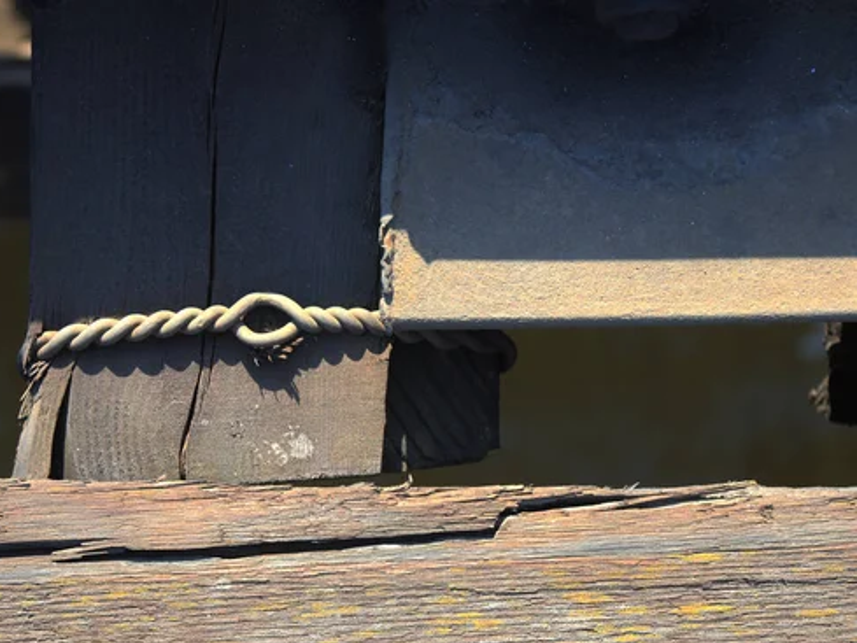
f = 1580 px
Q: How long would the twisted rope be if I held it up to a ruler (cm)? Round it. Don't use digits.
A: Thirty-three centimetres.
